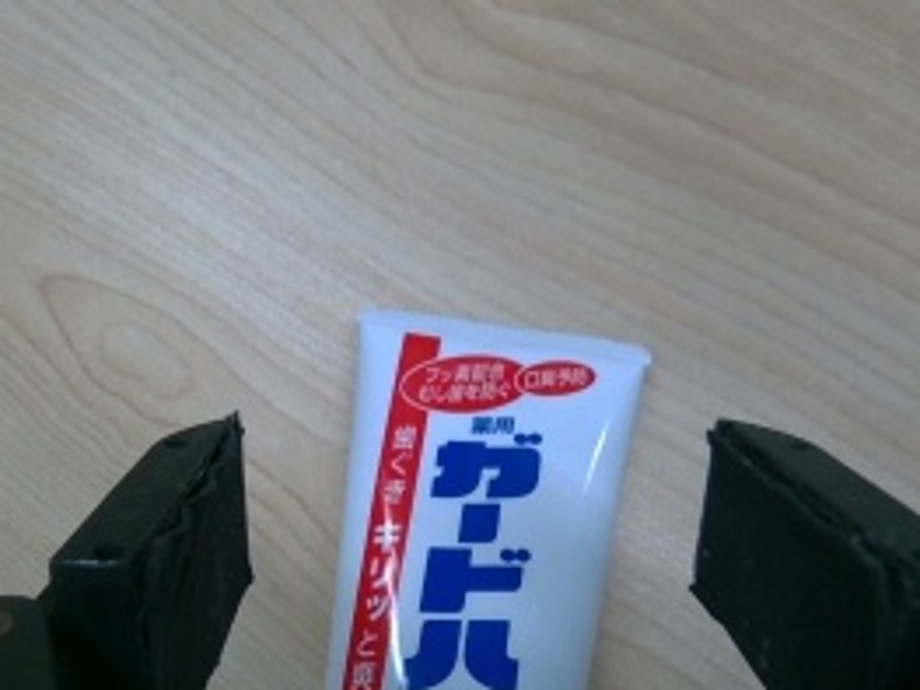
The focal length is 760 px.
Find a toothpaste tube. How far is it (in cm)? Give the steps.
Position in the image: (494, 404)
Edges: (339, 573), (600, 600)
Span in pixels = sqrt((600 - 339)**2 + (600 - 573)**2) = 262 px
Actual span ~ 4.8 cm
Depth = focal length * actual span / span in pixels = 760 * 4.8 / 262 = 13.9 cm
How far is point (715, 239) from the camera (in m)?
0.168
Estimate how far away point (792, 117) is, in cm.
17.3
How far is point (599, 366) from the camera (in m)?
0.154
